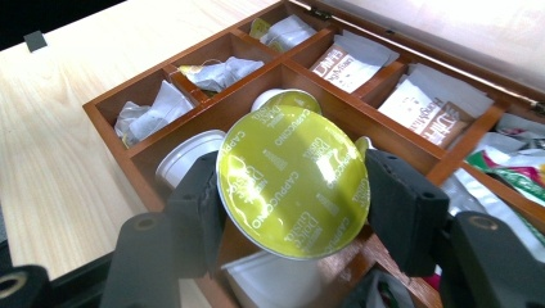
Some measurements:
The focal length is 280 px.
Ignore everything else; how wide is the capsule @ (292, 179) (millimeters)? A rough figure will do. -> About 47 millimeters, judging by the image.
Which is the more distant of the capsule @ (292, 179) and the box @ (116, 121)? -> Looks like the box.
